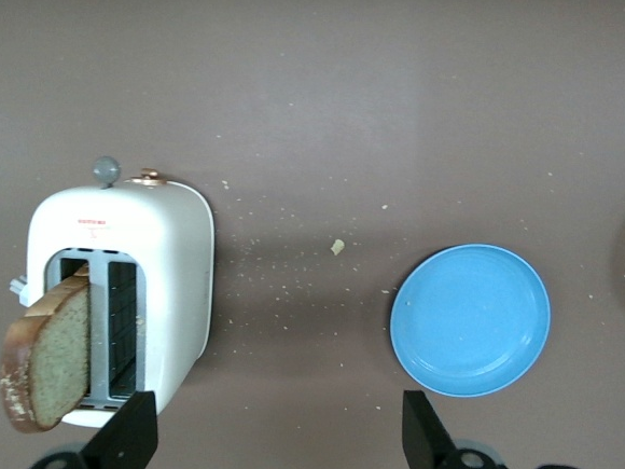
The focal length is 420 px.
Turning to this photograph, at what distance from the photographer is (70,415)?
0.37 m

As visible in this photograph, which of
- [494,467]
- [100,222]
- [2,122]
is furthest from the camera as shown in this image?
[2,122]

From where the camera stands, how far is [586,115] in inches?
19.78

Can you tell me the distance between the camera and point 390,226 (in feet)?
1.70

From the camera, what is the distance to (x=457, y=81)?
0.49 metres

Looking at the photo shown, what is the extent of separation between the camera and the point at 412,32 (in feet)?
1.59

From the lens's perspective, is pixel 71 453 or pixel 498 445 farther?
pixel 498 445

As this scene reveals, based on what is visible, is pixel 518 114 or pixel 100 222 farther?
pixel 518 114

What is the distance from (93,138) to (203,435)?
0.41m

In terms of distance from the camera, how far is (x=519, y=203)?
0.52 m

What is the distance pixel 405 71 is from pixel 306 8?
135 mm

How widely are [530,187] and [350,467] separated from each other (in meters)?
0.44

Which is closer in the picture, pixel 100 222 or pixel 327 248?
pixel 100 222

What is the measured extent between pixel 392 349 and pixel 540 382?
0.21m

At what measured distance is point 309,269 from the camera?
523 mm

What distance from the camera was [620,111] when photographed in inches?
19.78

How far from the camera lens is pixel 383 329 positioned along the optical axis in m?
0.54

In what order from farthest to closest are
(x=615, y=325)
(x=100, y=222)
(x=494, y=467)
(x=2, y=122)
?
(x=615, y=325) → (x=2, y=122) → (x=100, y=222) → (x=494, y=467)

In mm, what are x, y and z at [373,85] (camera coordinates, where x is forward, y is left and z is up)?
(492, -71, 174)

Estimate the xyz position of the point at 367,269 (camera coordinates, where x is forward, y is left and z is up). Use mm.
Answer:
(525, -69, -44)

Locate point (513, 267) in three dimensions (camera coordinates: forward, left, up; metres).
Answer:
(0.515, -0.248, -0.042)

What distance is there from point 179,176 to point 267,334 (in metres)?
0.23

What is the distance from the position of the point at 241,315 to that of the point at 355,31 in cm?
36.7
